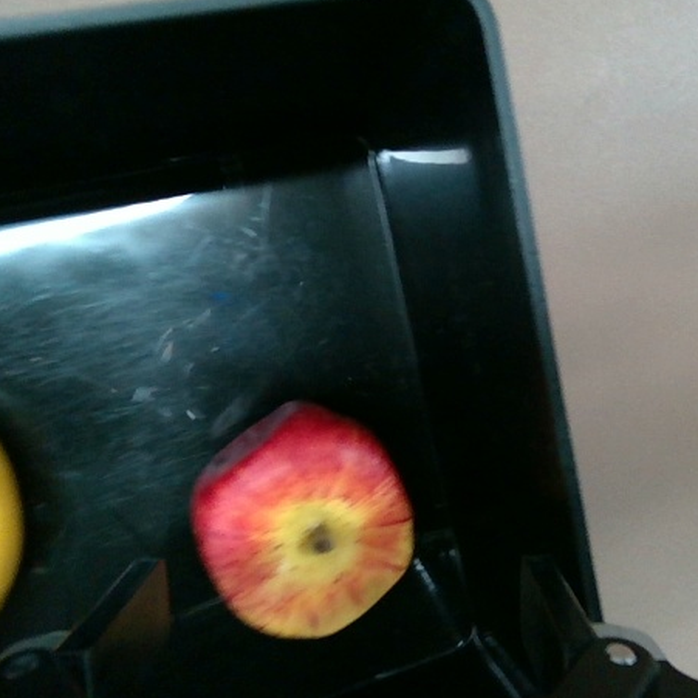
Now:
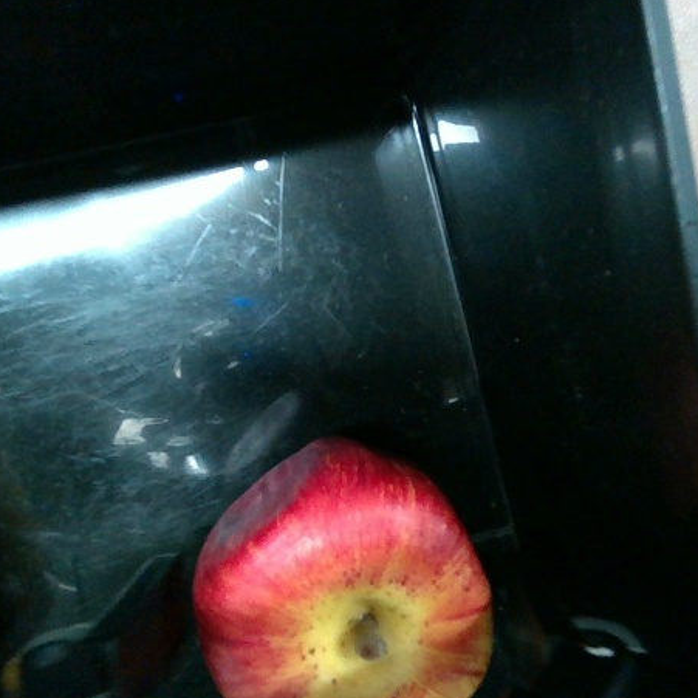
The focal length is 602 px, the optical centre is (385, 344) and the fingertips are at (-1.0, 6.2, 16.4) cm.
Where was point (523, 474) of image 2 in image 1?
[447, 437]
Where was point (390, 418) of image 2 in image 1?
[345, 391]
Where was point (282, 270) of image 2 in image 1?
[264, 272]
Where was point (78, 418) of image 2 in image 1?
[99, 383]
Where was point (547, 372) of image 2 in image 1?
[459, 353]
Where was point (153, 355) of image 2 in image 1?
[160, 335]
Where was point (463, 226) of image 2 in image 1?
[405, 243]
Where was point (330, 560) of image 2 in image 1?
[294, 479]
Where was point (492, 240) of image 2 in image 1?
[424, 255]
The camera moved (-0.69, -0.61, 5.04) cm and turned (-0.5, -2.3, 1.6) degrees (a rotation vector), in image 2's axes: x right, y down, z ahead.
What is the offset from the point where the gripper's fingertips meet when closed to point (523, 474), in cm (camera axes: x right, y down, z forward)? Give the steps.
Match in image 1: (447, 437)
Lens distortion: small
Corrected for the turn = (447, 437) rotated by (0.5, 2.3, -1.6) degrees = (474, 430)
Shift in x = 474 - 523 = -49 px
Pixels from centre = 474 - 385 = 89 px
Depth = (focal length * move right - pixels from centre * move ahead) / shift = (602 * (-0.69) - 89 * 5.04) / (-49) = (-415.38 - 448.56) / (-49) = -863.94 / (-49) = 17.6 cm
Right of the camera = (x - centre x) * depth / focal length = (523 - 385) * 17.6 / 602 = 4.0 cm
Down from the camera = (y - centre y) * depth / focal length = (474 - 344) * 17.6 / 602 = 3.8 cm
From the fingertips = (right, down, depth) - fingertips = (4.0, 3.8, 17.6) - (-1.0, 6.2, 16.4) = (5.0, -2.4, 1.2) cm
Would the fingertips close on that exact spot? no
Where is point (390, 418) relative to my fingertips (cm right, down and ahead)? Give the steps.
Match in image 1: (345, 391)
Lens distortion: small
Corrected for the turn = (345, 391) rotated by (0.5, 2.3, -1.6) degrees = (370, 386)
Shift in y = 386 - 418 = -32 px
Pixels from centre = 386 - 344 = 42 px
Depth = (focal length * move down - pixels from centre * move ahead) / shift = (602 * (-0.61) - 42 * 5.04) / (-32) = (-367.22 - 211.68) / (-32) = -578.9 / (-32) = 18.1 cm
Right of the camera = (x - centre x) * depth / focal length = (390 - 385) * 18.1 / 602 = 0.2 cm
Down from the camera = (y - centre y) * depth / focal length = (418 - 344) * 18.1 / 602 = 2.2 cm
From the fingertips = (right, down, depth) - fingertips = (0.2, 2.2, 18.1) - (-1.0, 6.2, 16.4) = (1.2, -4.0, 1.7) cm
Would the fingertips close on that exact spot? no
